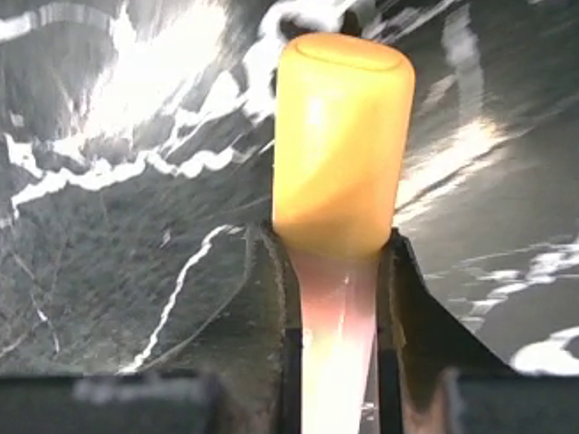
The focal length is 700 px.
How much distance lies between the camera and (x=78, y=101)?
17.6 cm

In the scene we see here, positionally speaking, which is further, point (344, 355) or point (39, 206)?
point (39, 206)

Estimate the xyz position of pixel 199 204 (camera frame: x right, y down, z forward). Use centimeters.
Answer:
(-2.4, -0.4, 19.1)

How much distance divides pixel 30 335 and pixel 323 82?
5.60 inches

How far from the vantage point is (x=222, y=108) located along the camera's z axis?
0.177 metres

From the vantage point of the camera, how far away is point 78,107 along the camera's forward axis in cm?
17.7

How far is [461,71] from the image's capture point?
0.171 metres

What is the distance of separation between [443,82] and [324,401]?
0.082 m

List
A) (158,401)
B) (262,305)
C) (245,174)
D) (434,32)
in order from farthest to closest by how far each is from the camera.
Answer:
1. (245,174)
2. (434,32)
3. (262,305)
4. (158,401)

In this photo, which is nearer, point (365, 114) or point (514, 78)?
point (365, 114)

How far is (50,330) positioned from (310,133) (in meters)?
0.130

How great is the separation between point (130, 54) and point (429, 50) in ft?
0.241

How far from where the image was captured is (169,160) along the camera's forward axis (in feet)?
0.605

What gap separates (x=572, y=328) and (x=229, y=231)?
0.110m

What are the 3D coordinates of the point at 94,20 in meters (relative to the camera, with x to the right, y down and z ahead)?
(-0.046, -0.047, 0.166)

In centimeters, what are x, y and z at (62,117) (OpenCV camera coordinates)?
(-5.7, -2.5, 17.9)

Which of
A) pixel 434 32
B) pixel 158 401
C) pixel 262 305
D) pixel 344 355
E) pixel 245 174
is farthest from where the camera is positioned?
pixel 245 174

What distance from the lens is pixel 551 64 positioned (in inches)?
6.66

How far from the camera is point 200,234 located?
0.643ft

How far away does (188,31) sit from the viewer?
16.7 cm

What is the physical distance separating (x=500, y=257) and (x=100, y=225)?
113 millimetres

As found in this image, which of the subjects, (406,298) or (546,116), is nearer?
(406,298)

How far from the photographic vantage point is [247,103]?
0.577 feet
